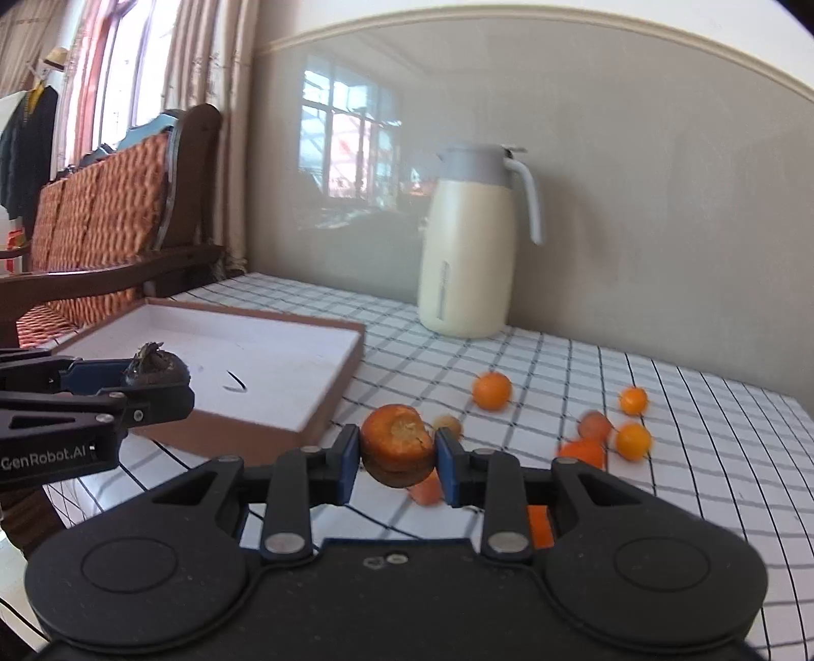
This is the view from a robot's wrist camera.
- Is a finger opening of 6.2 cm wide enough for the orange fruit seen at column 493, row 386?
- Yes
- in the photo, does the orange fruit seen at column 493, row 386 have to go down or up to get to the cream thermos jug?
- Up
